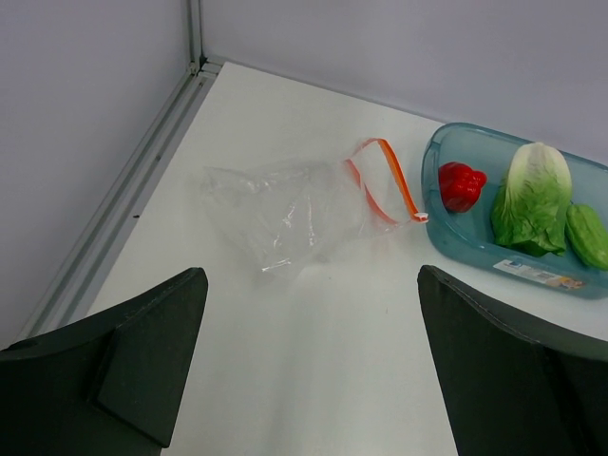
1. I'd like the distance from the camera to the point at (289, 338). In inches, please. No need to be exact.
17in.
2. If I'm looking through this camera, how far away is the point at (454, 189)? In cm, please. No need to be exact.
54cm.
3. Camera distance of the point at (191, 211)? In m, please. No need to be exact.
0.52m.
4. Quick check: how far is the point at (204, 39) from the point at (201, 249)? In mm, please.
456mm.
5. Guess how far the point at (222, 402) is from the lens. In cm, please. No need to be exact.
39cm.
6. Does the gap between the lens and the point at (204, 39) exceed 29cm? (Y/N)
Y.
